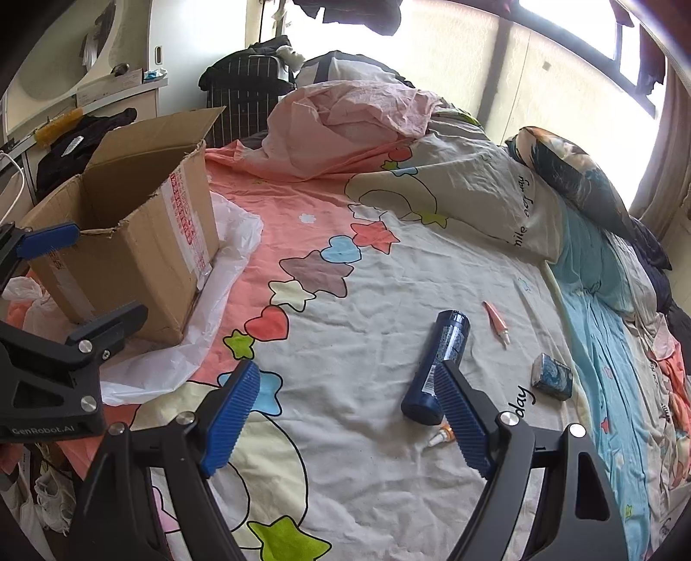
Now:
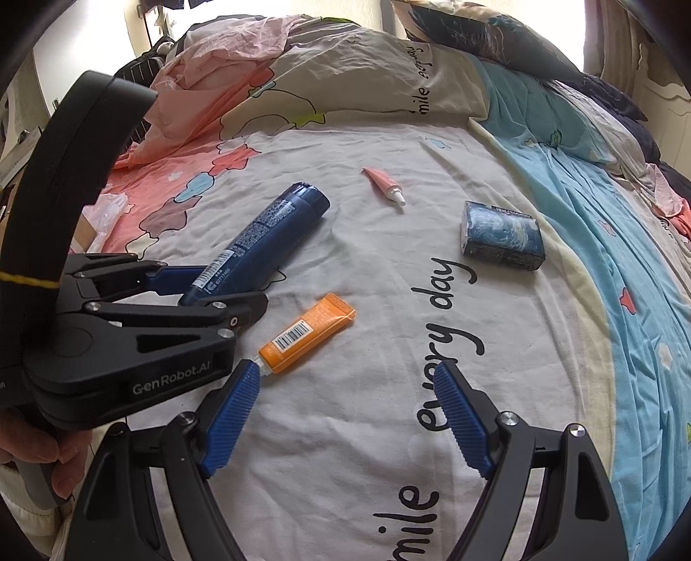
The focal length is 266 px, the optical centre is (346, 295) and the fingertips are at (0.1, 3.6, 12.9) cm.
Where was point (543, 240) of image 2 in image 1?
[572, 385]
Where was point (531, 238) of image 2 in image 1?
[567, 384]
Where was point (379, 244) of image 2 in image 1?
[495, 371]
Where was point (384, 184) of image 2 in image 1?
[499, 324]
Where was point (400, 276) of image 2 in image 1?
[503, 394]
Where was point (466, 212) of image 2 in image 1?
[541, 361]
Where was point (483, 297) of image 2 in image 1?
[537, 413]
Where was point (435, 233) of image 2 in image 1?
[521, 368]
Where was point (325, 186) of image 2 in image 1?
[460, 308]
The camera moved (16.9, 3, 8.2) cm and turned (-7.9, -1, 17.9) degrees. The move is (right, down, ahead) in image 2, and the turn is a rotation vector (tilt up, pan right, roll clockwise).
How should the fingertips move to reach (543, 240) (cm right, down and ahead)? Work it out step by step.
In image 1: (572, 385)
Lens distortion: too large to triangulate
Depth by eye ≈ 16.8 cm
Right of the camera ≈ 15.9 cm
Down from the camera ≈ -4.4 cm
Offset = (right, down, depth) - fingertips = (15.9, -4.4, 16.8) - (0.1, 3.6, 12.9) = (15.8, -8.0, 3.9) cm
Between the fingers? no
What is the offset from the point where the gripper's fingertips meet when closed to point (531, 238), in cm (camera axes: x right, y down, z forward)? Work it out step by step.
In image 1: (567, 384)
Lens distortion: too large to triangulate
Depth by eye ≈ 15.6 cm
Right of the camera ≈ 13.5 cm
Down from the camera ≈ -4.1 cm
Offset = (right, down, depth) - fingertips = (13.5, -4.1, 15.6) - (0.1, 3.6, 12.9) = (13.4, -7.7, 2.7) cm
Between the fingers? no
